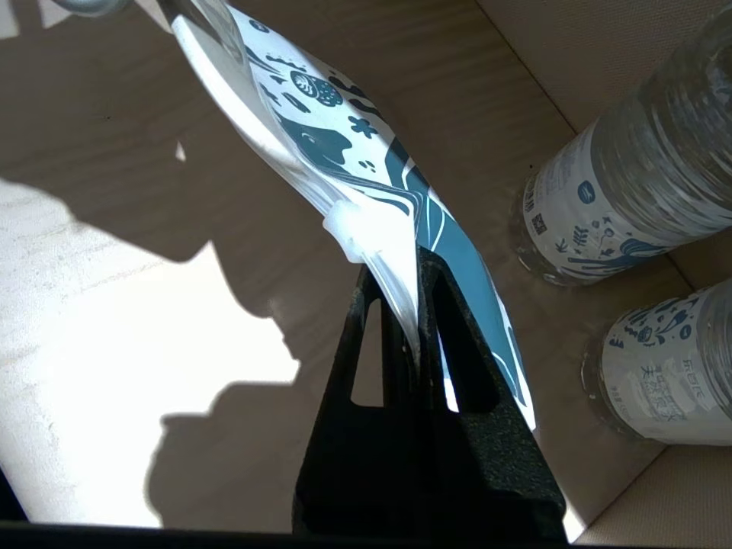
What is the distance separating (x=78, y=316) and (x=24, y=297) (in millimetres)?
24

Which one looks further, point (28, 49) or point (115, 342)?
point (28, 49)

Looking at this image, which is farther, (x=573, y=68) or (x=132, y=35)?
(x=573, y=68)

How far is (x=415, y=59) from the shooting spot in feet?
0.982

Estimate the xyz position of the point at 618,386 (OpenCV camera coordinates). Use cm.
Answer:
(11.9, 5.3, 23.2)

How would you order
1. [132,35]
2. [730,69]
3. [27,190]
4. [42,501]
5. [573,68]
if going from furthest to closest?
[573,68]
[132,35]
[27,190]
[42,501]
[730,69]

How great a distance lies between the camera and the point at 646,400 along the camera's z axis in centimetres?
21.9

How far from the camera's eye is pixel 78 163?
23.4cm

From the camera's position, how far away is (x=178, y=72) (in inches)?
10.23

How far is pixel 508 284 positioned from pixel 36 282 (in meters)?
0.232

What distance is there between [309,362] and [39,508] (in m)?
0.126

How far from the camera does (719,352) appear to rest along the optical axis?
0.602 feet

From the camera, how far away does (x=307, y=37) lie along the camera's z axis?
28.6 cm

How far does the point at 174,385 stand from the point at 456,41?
0.858 ft

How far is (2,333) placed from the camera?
208 mm

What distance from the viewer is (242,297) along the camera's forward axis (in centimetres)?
23.5

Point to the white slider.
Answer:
[347, 228]

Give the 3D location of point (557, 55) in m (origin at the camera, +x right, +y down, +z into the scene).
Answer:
(0.114, -0.132, 0.294)
